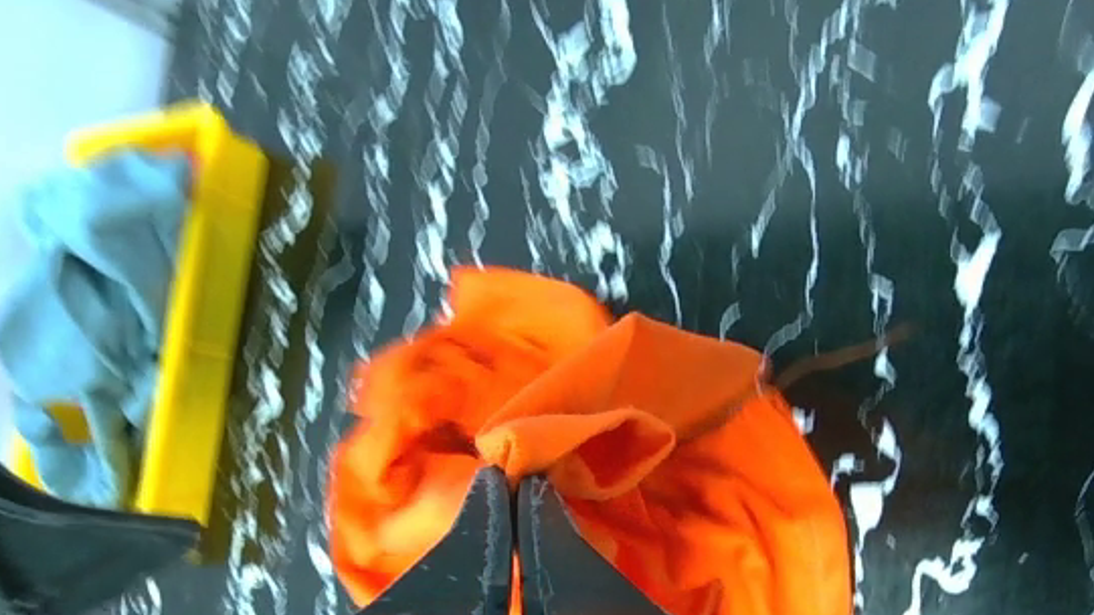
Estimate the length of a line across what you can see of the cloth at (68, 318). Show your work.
True size ≈ 11.7 cm
Opposite edges: (2, 307), (160, 335)
Size in the image = √((160 − 2)² + (335 − 307)²) = 160 px
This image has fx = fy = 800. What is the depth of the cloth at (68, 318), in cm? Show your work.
Depth = focal length × true size ÷ size in the image = 800 × 11.7 ÷ 160 = 58.5 cm
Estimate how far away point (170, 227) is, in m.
0.587
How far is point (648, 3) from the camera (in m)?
0.454
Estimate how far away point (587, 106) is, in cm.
47.0
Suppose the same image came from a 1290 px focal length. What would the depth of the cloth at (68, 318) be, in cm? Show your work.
Depth = focal length × true size ÷ size in the image = 1290 × 11.7 ÷ 160 = 94.3 cm
